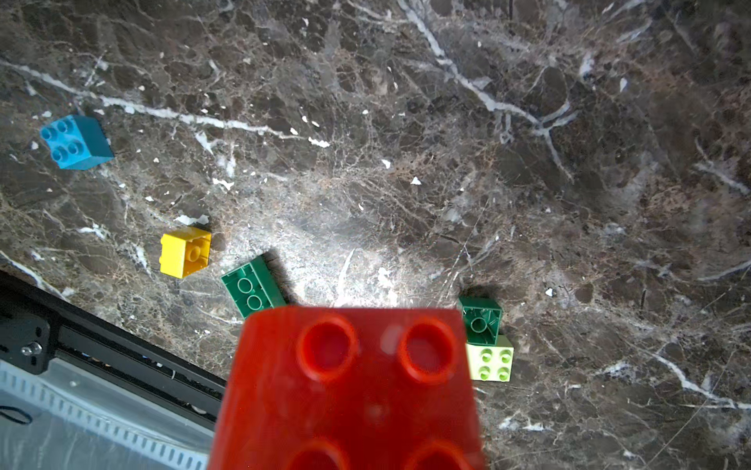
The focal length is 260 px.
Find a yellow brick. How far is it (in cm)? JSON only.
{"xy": [186, 243], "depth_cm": 21.3}
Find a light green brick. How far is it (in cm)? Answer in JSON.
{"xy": [489, 359], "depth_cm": 22.7}
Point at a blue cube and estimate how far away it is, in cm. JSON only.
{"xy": [74, 138], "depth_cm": 21.1}
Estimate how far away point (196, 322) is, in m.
0.263
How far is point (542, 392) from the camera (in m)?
0.254
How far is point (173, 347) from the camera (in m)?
0.270
